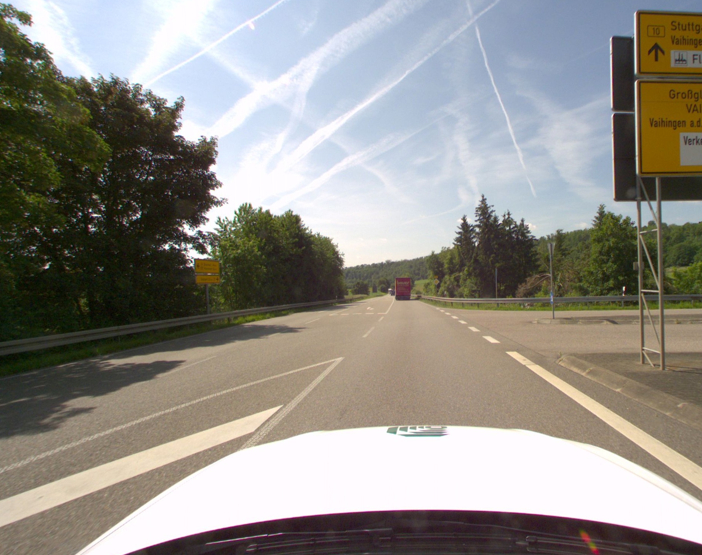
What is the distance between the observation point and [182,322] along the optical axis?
17.1 m

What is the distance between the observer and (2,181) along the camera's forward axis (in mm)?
12606

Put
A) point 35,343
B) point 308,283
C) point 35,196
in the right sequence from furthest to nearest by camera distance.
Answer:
1. point 308,283
2. point 35,196
3. point 35,343

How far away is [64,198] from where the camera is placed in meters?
16.8

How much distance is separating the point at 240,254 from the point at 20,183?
17.0 metres

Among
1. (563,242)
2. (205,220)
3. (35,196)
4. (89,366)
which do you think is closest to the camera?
(89,366)

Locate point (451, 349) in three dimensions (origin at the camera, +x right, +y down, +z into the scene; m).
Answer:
(2.49, 1.76, 8.79)

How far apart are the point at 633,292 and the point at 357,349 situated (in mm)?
24535

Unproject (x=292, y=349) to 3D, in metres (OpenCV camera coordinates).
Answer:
(-1.42, 1.84, 9.85)

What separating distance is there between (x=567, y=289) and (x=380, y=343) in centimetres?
2441

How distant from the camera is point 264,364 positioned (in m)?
7.98

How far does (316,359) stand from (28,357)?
7650 millimetres

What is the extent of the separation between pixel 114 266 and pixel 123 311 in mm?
1959

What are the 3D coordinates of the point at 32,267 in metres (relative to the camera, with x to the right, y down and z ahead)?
(-9.83, -0.26, 13.56)

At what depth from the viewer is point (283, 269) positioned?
3632 cm

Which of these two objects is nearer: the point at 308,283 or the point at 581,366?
the point at 581,366

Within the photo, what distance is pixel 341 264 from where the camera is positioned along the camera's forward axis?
63.8 m

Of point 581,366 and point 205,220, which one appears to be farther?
point 205,220

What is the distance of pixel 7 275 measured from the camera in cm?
1245

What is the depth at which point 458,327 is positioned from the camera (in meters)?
13.8

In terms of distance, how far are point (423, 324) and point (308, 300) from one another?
3214cm

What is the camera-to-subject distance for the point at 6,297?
11.6m

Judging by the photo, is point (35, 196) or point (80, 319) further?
point (80, 319)
